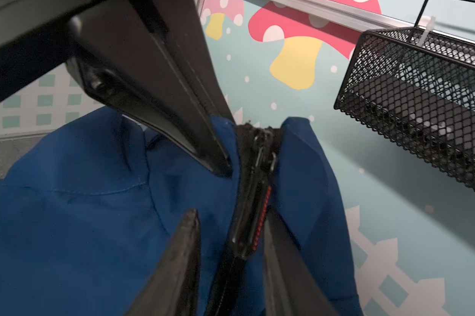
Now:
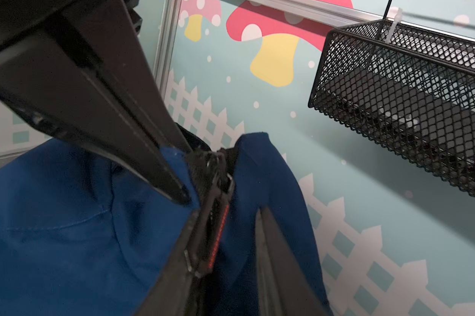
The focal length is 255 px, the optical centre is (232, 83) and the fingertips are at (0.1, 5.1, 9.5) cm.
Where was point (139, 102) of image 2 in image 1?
[196, 71]
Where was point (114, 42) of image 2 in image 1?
[179, 13]
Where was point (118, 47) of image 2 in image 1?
[182, 17]
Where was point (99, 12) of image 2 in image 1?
out of view
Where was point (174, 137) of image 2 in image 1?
[223, 109]
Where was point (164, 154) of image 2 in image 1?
[214, 122]
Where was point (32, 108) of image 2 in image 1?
[107, 64]
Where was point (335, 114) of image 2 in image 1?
[362, 117]
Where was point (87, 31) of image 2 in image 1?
[158, 0]
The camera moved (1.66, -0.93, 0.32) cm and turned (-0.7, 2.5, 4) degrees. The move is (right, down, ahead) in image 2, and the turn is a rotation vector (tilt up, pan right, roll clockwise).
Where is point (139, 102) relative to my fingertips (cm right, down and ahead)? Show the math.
In image 1: (196, 71)
Lens distortion: small
Corrected for the turn = (196, 71) rotated by (0.7, -2.5, -4) degrees = (184, 71)
Shift in x = 184 - 139 = 45 px
Pixels from centre = 184 - 232 = -48 px
Depth = (focal length * move right - pixels from centre * move ahead) / shift = (255 * 1.66 - (-48) * 0.32) / 45 = (423.3 - (-15.36)) / 45 = 438.66 / 45 = 9.7 cm
Right of the camera = (x - centre x) * depth / focal length = (139 - 232) * 9.7 / 255 = -3.5 cm
Down from the camera = (y - centre y) * depth / focal length = (102 - 83) * 9.7 / 255 = 0.7 cm
From the fingertips = (right, down, depth) - fingertips = (-3.5, 0.7, 9.7) - (0.1, 5.1, 9.5) = (-3.6, -4.4, 0.2) cm
Between the fingers? no
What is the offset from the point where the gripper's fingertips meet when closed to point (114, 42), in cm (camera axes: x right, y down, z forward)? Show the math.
In image 1: (179, 13)
Lens distortion: small
Corrected for the turn = (179, 13) rotated by (0.7, -2.5, -4) degrees = (162, 13)
Shift in x = 162 - 114 = 48 px
Pixels from centre = 162 - 232 = -70 px
Depth = (focal length * move right - pixels from centre * move ahead) / shift = (255 * 1.66 - (-70) * 0.32) / 48 = (423.3 - (-22.4)) / 48 = 445.7 / 48 = 9.3 cm
Right of the camera = (x - centre x) * depth / focal length = (114 - 232) * 9.3 / 255 = -4.3 cm
Down from the camera = (y - centre y) * depth / focal length = (42 - 83) * 9.3 / 255 = -1.5 cm
From the fingertips = (right, down, depth) - fingertips = (-4.3, -1.5, 9.3) - (0.1, 5.1, 9.5) = (-4.4, -6.6, -0.2) cm
Between the fingers? no
